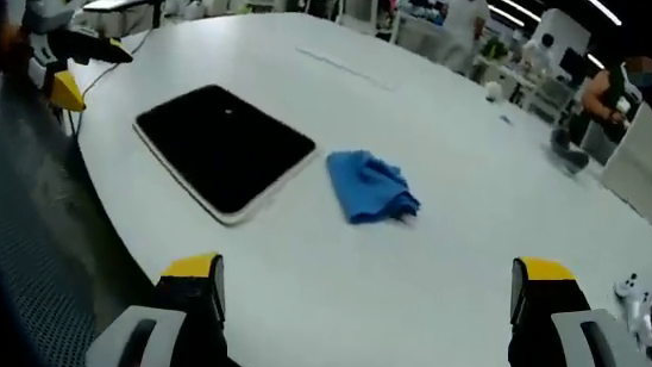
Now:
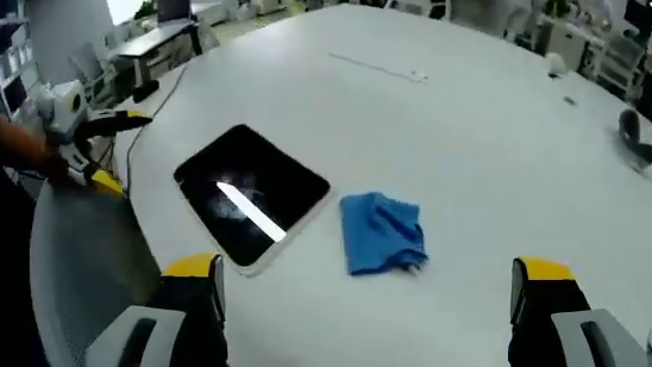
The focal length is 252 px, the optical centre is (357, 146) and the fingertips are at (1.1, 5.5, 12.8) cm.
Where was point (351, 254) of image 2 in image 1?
[346, 200]
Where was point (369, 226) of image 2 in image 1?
[360, 179]
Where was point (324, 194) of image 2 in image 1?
[309, 152]
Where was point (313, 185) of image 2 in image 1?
[297, 143]
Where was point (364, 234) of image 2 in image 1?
[356, 184]
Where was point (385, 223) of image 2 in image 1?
[377, 174]
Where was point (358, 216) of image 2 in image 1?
[348, 169]
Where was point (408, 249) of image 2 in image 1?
[406, 193]
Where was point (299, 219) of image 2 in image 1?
[286, 170]
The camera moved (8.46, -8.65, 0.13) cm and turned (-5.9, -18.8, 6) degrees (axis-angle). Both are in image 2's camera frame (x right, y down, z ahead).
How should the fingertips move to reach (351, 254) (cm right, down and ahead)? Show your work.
In image 1: (346, 200)
Lens distortion: small
Without the rotation = (346, 200) rotated by (5.9, 18.8, -6) degrees = (435, 171)
Shift in x = 435 − 351 = 84 px
Pixels from centre = 435 − 357 = 78 px
Depth = (focal length × move right − pixels from centre × move ahead) ÷ shift = (252 × 8.46 − 78 × 0.13) ÷ 84 = (2131.92 − 10.14) ÷ 84 = 2121.78 ÷ 84 = 25.3 cm
Right of the camera ≈ -0.6 cm
Down from the camera ≈ 11.6 cm
From the fingertips = (right, down, depth) − fingertips = (-0.6, 11.6, 25.3) − (1.1, 5.5, 12.8) = (-1.7, 6.1, 12.5) cm
Between the fingers? no
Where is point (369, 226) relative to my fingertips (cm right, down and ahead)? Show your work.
In image 1: (360, 179)
Lens distortion: small
Without the rotation = (360, 179) rotated by (5.9, 18.8, -6) degrees = (448, 149)
Shift in x = 448 − 369 = 79 px
Pixels from centre = 448 − 357 = 91 px
Depth = (focal length × move right − pixels from centre × move ahead) ÷ shift = (252 × 8.46 − 91 × 0.13) ÷ 79 = (2131.92 − 11.83) ÷ 79 = 2120.09 ÷ 79 = 26.8 cm
Right of the camera ≈ 1.3 cm
Down from the camera ≈ 8.9 cm
From the fingertips = (right, down, depth) − fingertips = (1.3, 8.9, 26.8) − (1.1, 5.5, 12.8) = (0.2, 3.4, 14.0) cm
Between the fingers? no
